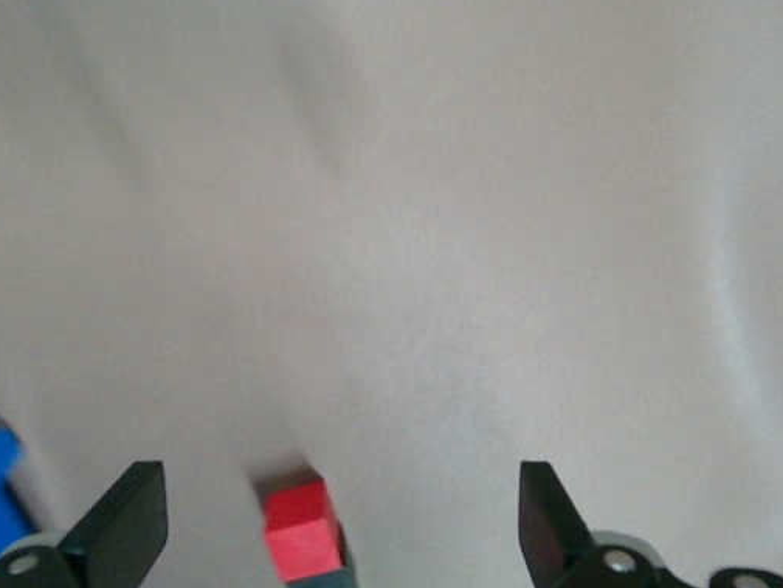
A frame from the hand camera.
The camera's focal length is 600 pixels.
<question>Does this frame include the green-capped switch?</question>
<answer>no</answer>
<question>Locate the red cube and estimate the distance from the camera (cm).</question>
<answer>(300,529), 31.1 centimetres</answer>
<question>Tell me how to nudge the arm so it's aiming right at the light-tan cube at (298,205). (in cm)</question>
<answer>no light-tan cube visible</answer>
